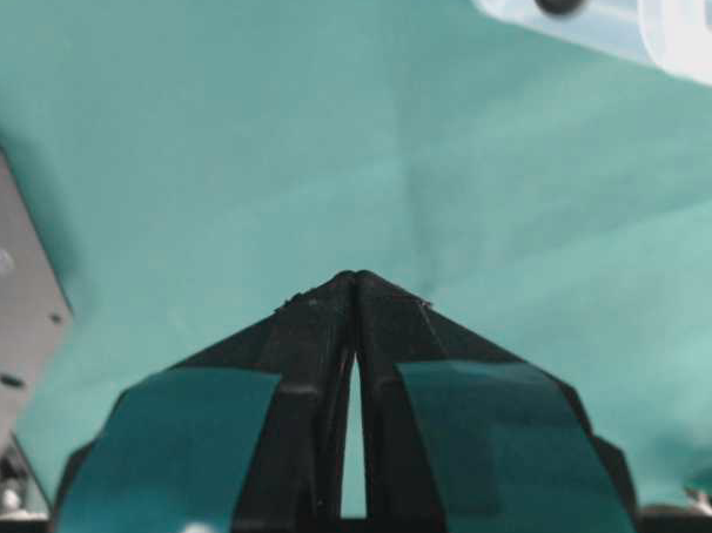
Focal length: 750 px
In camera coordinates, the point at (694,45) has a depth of 0.234 metres.
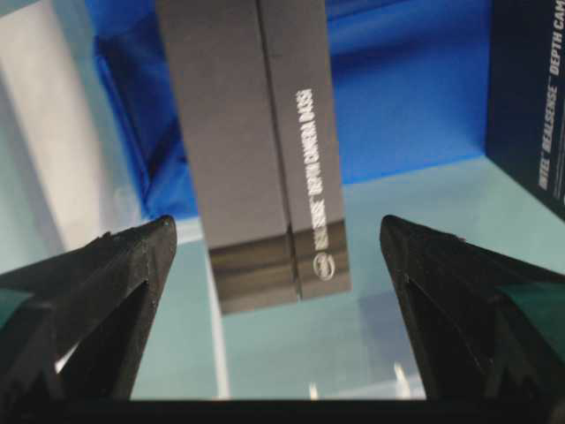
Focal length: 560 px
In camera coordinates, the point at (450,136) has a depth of 0.304 metres.
